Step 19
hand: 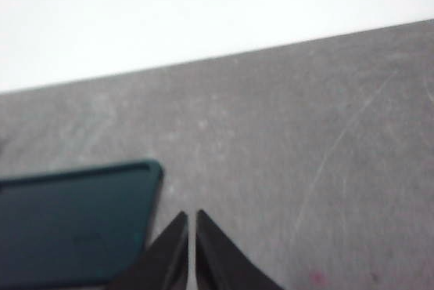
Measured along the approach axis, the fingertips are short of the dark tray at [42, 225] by 196 millimetres.
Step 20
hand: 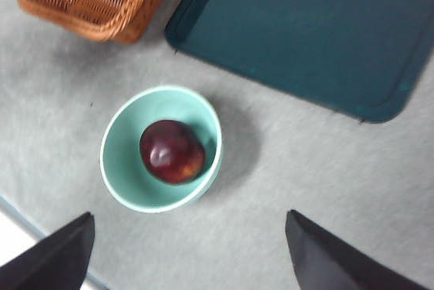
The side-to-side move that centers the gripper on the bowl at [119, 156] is 72 millimetres left.
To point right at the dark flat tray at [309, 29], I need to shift 121 millimetres right and 44 millimetres up.
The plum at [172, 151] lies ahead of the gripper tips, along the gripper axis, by 183 millimetres.
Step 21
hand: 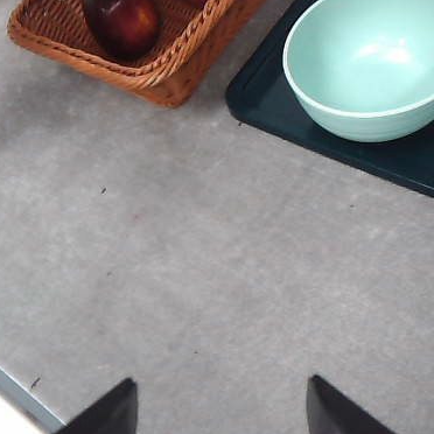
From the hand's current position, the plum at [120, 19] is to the left.
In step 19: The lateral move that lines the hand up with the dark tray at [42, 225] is 148 millimetres left.
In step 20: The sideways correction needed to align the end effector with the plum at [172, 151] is 16 millimetres left.
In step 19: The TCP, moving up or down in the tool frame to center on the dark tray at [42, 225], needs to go 138 millimetres down.
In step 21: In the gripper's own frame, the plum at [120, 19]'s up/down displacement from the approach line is 106 millimetres up.
